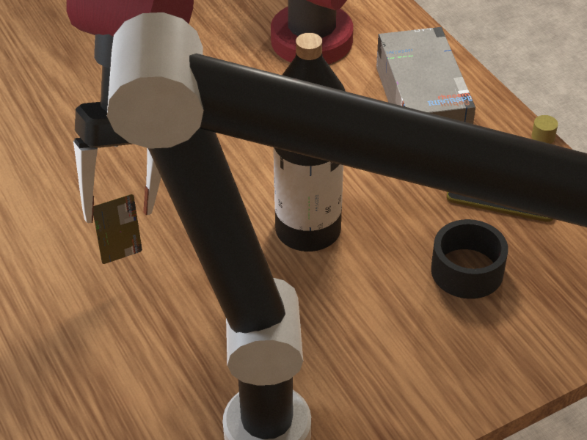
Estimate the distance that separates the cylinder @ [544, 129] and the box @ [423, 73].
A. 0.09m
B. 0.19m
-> B
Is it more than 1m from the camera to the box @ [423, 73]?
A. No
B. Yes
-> B
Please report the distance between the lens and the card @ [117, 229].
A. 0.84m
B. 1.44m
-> B
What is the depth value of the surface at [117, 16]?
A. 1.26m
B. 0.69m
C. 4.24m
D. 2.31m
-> A
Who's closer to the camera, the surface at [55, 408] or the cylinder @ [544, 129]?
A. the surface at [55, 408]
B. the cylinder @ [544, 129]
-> A
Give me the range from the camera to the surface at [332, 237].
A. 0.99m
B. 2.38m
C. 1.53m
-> C
